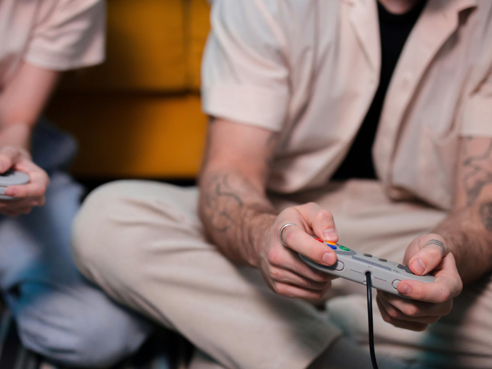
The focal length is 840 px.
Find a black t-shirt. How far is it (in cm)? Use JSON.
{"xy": [388, 65], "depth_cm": 114.7}
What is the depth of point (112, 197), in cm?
111.1
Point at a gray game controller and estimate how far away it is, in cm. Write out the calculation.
Position in the image: (365, 265)
Edge pixels: (298, 255), (433, 281)
Span in pixels = √((433 - 298)² + (281 - 255)²) = 137 px
Physical span ≈ 13.7 cm
Distance = focal length × physical span / span in pixels = 840 × 13.7 / 137 = 84.0 cm
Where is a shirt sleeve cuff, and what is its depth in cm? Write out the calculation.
Position in the image: (247, 105)
Edge pixels: (202, 97), (286, 112)
Span in pixels = √((286 - 202)² + (112 - 97)²) = 85 px
Physical span ≈ 11.0 cm
Distance = focal length × physical span / span in pixels = 840 × 11.0 / 85 = 108.7 cm
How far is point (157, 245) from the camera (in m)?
1.063
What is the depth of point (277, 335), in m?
1.040
